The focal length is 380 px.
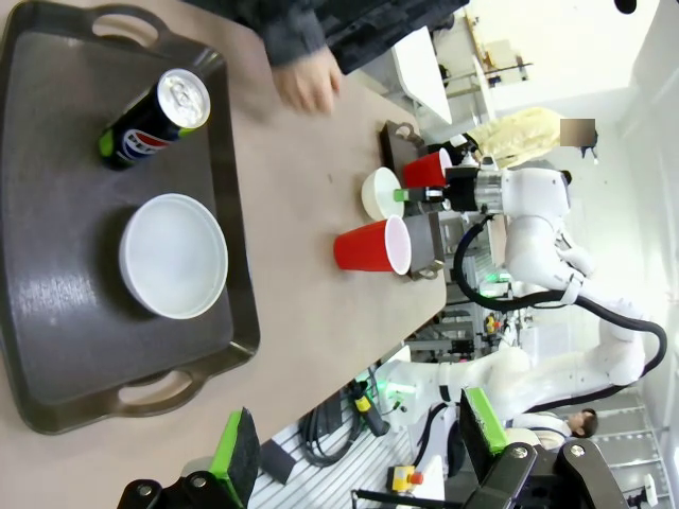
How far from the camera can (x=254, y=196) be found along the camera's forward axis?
1.711 ft

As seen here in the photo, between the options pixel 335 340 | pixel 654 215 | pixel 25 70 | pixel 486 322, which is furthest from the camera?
pixel 654 215

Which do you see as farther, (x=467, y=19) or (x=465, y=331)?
(x=467, y=19)

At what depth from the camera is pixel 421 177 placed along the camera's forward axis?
3.092 feet

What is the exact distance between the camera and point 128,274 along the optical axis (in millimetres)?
308

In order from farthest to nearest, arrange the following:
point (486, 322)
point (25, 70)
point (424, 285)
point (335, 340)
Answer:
point (486, 322) → point (424, 285) → point (335, 340) → point (25, 70)

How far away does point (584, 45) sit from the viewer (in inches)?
122.58

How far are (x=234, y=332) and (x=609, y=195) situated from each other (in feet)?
15.60

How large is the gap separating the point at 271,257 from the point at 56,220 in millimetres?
310

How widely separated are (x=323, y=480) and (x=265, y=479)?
19.0 cm

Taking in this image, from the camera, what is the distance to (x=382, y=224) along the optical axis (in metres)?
0.63

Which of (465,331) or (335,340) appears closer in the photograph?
(335,340)

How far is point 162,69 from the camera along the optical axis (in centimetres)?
38.7

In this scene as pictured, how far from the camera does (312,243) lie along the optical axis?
0.63 meters

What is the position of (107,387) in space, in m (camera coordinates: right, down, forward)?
(-0.213, 0.119, 0.311)

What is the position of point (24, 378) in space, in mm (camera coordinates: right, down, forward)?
(-254, 96, 237)

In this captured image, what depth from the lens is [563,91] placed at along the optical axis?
136.31 inches

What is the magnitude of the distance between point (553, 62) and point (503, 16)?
30.32 inches

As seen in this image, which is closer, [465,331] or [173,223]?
[173,223]

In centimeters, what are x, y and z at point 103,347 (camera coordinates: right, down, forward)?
(-21.4, 7.9, 31.2)

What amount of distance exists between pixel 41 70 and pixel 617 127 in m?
5.01

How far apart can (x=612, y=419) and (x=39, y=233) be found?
4733mm

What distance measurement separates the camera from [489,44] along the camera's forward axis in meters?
3.66
